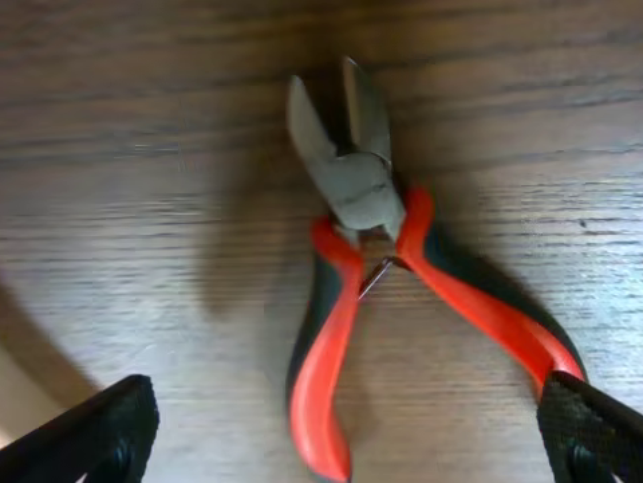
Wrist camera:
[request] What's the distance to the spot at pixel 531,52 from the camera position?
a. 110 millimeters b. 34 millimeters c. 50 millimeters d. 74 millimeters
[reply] d.
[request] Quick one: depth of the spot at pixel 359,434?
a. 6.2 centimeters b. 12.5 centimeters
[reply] b.
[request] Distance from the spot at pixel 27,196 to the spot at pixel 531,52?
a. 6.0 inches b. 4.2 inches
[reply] b.
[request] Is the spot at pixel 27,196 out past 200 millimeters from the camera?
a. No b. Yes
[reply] a.
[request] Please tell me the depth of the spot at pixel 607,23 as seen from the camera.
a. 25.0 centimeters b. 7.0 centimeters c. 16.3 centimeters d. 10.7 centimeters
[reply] b.
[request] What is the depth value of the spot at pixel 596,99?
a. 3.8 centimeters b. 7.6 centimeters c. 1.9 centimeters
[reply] b.
